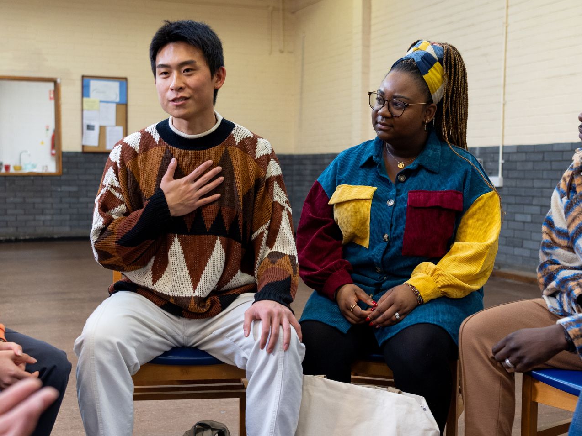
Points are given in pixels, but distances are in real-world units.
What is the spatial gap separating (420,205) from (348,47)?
291 inches

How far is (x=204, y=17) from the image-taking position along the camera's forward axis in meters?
10.5

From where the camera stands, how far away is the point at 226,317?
221 centimetres

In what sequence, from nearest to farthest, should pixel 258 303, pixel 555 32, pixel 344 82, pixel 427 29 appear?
pixel 258 303 → pixel 555 32 → pixel 427 29 → pixel 344 82

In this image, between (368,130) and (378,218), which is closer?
(378,218)

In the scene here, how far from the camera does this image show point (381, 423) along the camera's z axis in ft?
6.44

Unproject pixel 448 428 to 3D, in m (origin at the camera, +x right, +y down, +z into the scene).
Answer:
(0.46, 0.62, 2.26)

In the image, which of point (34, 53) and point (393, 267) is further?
point (34, 53)

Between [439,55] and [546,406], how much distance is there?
171 centimetres

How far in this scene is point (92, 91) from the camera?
396 inches

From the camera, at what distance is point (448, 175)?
240 centimetres

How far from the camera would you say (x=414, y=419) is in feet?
6.38

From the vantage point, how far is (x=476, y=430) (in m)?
2.04

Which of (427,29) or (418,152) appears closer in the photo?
(418,152)

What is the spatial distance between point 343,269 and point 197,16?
8.73 m

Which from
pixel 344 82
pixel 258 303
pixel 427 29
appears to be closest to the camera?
pixel 258 303

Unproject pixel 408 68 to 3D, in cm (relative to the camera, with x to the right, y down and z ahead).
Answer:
(37, -47, 244)

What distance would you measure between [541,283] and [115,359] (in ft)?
3.95

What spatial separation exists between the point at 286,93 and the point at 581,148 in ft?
29.8

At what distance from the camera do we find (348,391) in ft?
6.68

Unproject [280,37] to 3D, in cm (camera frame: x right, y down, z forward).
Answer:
(-15, -254, 1090)

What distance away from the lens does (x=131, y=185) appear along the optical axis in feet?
7.64

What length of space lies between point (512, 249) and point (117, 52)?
5.89 m
